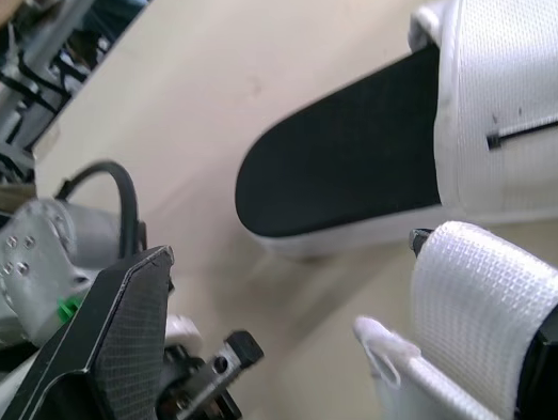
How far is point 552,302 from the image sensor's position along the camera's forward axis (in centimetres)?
6.4

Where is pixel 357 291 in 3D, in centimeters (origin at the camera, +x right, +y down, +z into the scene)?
(3.6, 3.7, 18.9)

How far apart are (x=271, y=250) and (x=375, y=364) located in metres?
0.13

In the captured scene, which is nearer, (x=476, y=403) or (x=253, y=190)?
(x=476, y=403)

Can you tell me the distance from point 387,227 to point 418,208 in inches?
0.73

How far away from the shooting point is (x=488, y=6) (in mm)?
138

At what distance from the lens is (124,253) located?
0.569 ft

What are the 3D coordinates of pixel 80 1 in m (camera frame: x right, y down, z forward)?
(-0.443, -0.465, 0.907)

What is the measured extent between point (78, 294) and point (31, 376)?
0.12 metres

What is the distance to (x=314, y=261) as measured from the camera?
211 mm

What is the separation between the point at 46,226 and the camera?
17.6cm

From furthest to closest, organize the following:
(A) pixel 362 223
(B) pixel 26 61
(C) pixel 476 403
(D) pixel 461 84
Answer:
1. (B) pixel 26 61
2. (A) pixel 362 223
3. (D) pixel 461 84
4. (C) pixel 476 403

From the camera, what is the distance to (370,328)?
0.297 feet

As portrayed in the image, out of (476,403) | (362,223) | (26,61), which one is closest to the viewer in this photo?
(476,403)

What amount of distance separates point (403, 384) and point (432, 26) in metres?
0.13

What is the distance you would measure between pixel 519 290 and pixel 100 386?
6.8cm

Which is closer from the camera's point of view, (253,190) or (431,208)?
(431,208)

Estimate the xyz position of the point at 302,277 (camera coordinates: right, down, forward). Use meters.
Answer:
(0.012, 0.035, 0.211)

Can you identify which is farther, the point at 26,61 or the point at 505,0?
the point at 26,61

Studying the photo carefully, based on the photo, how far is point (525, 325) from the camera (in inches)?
2.56

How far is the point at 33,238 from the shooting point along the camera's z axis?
180mm

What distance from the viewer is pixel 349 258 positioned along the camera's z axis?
200 mm
